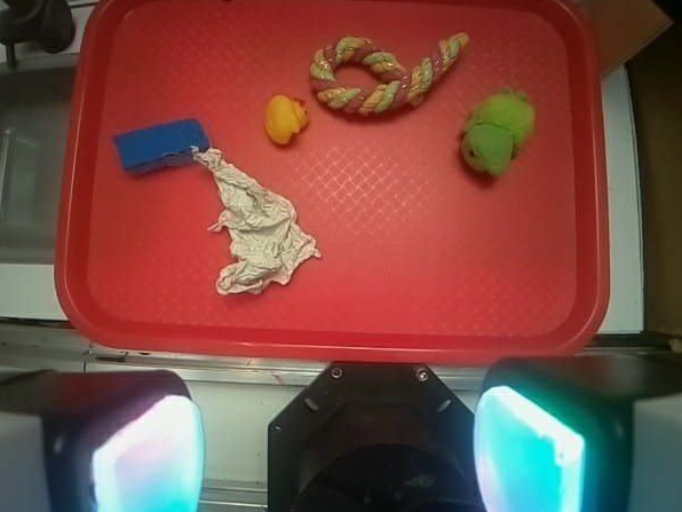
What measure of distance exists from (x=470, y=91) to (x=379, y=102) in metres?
0.08

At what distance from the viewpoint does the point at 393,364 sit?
264mm

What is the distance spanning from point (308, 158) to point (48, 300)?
237mm

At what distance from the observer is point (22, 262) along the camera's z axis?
28.4 cm

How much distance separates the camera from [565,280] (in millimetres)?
286

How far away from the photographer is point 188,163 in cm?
28.4

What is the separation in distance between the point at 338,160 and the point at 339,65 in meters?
0.08

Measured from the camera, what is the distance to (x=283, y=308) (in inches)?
11.05

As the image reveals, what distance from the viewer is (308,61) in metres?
0.30

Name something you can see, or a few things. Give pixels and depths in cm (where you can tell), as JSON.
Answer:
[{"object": "braided rope", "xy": [380, 76]}, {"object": "green animal", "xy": [496, 133], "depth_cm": 26.3}, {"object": "red tray", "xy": [347, 317], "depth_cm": 28.1}]

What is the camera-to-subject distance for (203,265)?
11.10 inches

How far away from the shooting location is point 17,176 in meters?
0.29

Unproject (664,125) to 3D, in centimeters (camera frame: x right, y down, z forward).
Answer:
(24.9, -10.0, 27.2)

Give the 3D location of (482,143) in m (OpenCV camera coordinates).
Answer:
(0.099, -0.078, 0.264)

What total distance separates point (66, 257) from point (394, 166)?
0.26 meters
